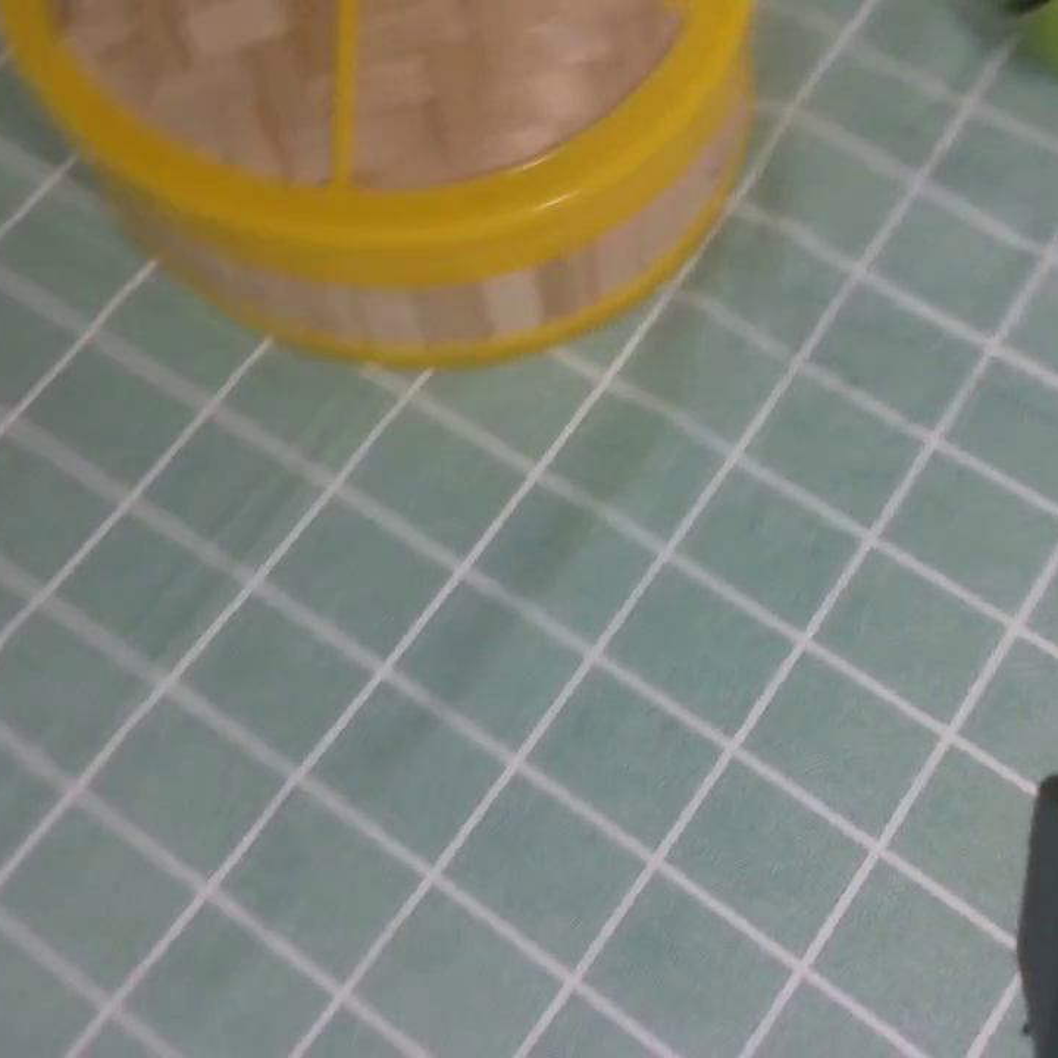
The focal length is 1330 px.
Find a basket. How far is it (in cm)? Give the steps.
Location: (454, 307)
Endpoints: (103, 185), (733, 185)
Size in the image = 733 − 103 = 630 px
Actual size ≈ 19.1 cm
Depth = focal length × actual size / size in the image = 1330 × 19.1 / 630 = 40.3 cm
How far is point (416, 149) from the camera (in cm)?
36.0
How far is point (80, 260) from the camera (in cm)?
44.2
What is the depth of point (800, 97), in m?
0.457
